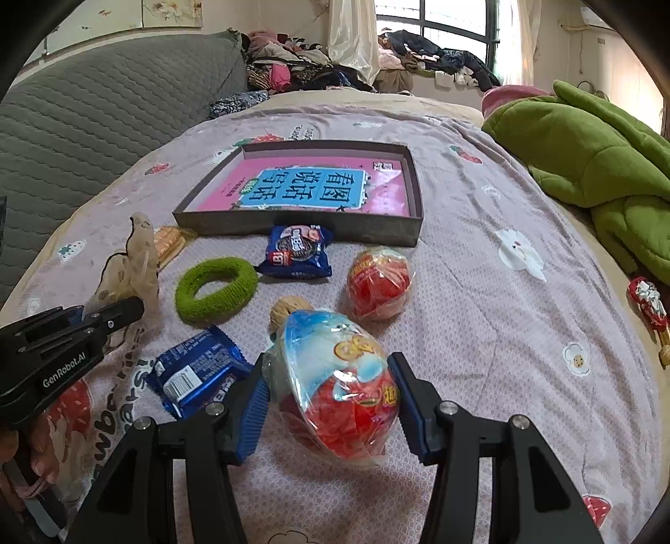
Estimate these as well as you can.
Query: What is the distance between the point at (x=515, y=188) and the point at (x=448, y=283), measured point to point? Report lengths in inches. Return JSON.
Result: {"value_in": 12.5}
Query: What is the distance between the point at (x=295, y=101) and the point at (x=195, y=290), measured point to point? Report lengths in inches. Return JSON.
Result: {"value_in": 45.0}
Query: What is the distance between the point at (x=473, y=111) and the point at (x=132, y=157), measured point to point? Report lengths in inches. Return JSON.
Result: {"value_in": 60.3}
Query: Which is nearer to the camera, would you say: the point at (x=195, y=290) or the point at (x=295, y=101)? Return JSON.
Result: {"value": "point at (x=195, y=290)"}
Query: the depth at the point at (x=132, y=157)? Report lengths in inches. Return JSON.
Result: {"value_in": 23.3}
